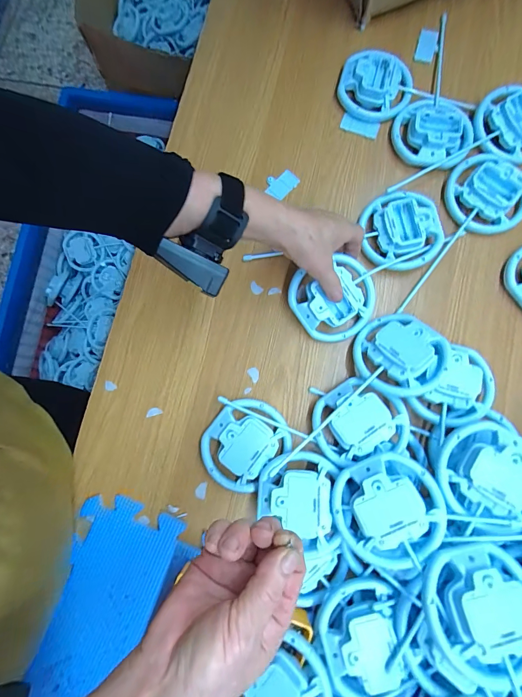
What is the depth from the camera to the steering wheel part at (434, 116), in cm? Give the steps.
Edge pixels: (446, 15), (390, 138)
Actual size across the line of sight ≈ 18.6 cm
Apparent size = √((446 − 390)² + (138 − 15)²) = 135 px
Focal length ≈ 330 px
Depth = focal length × actual size / apparent size = 330 × 18.6 / 135 = 45.5 cm
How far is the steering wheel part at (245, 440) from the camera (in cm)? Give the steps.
Edge pixels: (245, 398), (245, 494)
Actual size across the line of sight ≈ 11.2 cm
Apparent size = 494 − 398 = 96 px
Depth = focal length × actual size / apparent size = 330 × 11.2 / 96 = 38.5 cm
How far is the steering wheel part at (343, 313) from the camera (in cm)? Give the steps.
Edge pixels: (335, 254), (335, 343)
Actual size across the line of sight ≈ 10.8 cm
Apparent size = 343 − 254 = 89 px
Depth = focal length × actual size / apparent size = 330 × 10.8 / 89 = 40.0 cm
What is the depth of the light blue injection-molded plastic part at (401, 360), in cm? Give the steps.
Edge pixels: (358, 332), (441, 377)
Actual size across the line of sight ≈ 10.8 cm
Apparent size = √((441 − 358)² + (377 − 332)²) = 94 px
Depth = focal length × actual size / apparent size = 330 × 10.8 / 94 = 37.9 cm
